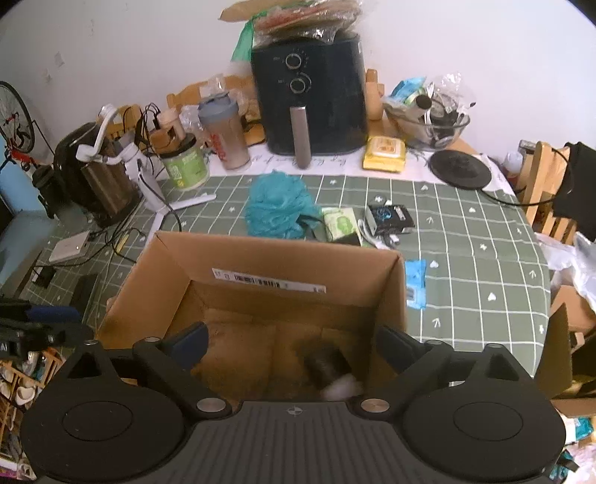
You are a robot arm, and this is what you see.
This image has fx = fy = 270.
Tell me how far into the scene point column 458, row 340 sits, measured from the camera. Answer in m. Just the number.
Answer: 0.317
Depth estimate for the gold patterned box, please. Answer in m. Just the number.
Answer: Not visible.
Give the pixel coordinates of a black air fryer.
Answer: column 311, row 97
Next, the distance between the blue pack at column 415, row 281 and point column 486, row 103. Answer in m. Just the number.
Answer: 0.746
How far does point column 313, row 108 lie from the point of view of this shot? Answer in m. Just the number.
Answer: 0.529
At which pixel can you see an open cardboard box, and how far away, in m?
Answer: column 283, row 257, 0.263 metres
